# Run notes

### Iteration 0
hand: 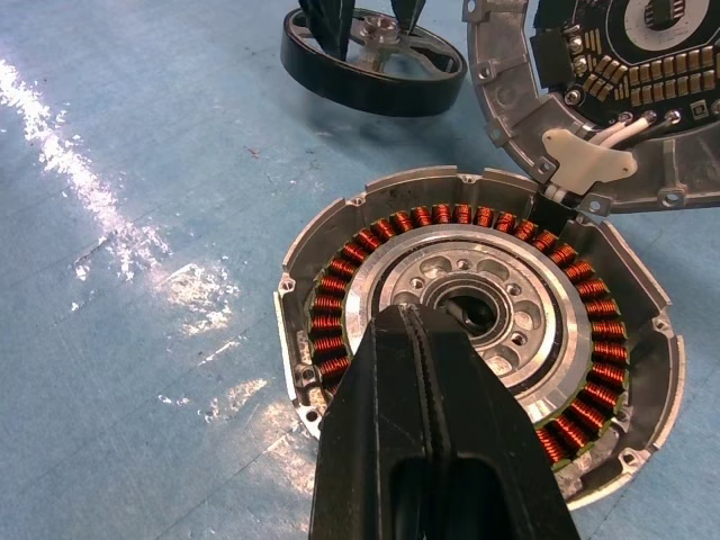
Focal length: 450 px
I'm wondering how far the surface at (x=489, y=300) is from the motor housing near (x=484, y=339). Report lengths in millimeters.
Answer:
12 mm
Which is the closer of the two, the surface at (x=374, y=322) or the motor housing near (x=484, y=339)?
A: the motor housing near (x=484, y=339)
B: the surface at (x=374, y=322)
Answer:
B
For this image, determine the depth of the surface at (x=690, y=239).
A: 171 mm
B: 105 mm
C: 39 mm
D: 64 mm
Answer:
A

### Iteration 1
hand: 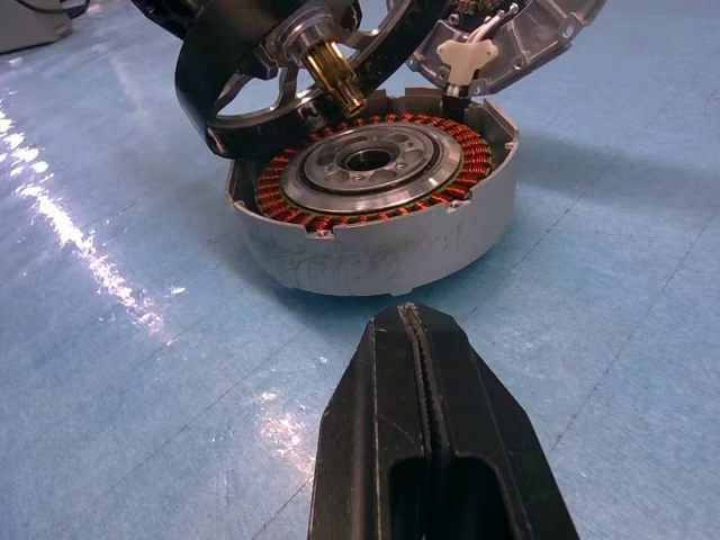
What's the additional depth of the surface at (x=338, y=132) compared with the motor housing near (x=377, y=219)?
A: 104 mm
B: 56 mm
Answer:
B
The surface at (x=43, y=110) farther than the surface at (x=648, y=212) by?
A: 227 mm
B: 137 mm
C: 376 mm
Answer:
A

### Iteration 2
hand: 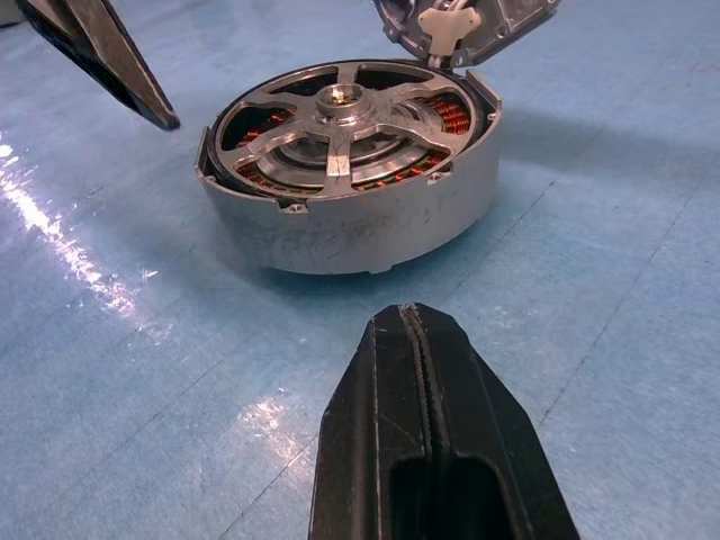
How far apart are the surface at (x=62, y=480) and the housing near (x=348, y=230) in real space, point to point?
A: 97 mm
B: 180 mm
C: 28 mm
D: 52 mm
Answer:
A
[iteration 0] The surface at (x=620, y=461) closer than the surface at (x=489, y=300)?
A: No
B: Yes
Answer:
B

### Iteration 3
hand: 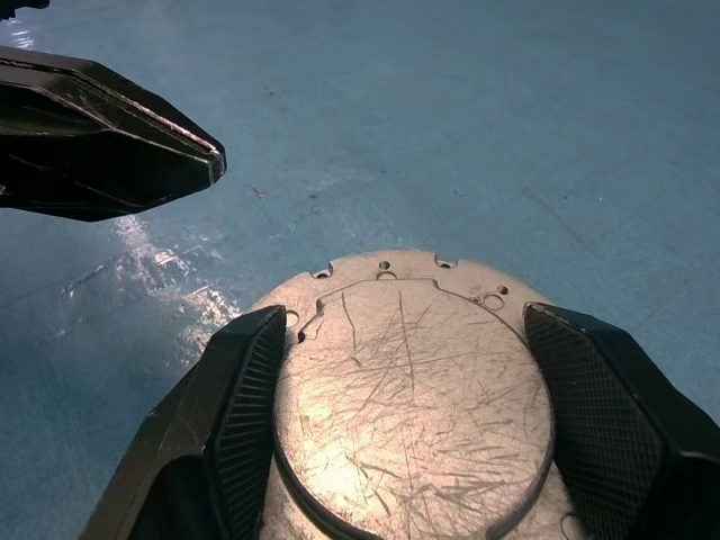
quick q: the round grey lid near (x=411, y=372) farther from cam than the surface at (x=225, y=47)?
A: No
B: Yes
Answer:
A
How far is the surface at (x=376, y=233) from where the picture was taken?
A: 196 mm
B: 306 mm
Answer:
A
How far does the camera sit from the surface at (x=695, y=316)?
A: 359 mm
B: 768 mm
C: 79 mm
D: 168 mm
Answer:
D
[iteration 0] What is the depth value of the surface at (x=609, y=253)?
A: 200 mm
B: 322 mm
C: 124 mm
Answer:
C
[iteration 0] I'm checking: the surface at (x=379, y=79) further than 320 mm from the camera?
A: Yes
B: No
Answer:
B
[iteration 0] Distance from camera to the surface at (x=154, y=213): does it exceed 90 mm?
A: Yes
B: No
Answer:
A
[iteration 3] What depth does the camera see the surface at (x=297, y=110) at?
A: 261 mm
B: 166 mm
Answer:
A
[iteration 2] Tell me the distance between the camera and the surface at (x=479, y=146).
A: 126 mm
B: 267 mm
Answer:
A
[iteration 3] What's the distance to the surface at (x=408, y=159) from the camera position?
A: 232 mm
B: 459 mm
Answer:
A
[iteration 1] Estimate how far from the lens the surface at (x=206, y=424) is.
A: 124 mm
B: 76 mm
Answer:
A
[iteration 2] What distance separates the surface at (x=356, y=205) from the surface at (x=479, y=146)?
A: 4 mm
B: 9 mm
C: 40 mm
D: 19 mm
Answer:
C
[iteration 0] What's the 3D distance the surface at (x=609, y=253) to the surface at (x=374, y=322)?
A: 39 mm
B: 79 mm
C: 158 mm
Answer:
B
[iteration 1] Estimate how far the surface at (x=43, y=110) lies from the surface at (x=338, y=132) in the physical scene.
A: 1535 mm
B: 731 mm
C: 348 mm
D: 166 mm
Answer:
C
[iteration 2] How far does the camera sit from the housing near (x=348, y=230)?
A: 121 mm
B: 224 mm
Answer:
A
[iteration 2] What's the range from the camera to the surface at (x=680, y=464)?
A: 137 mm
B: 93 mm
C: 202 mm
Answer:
B
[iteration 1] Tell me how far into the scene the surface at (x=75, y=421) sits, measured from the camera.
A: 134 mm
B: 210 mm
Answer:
A
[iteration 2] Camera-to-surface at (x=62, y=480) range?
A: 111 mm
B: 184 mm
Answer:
A
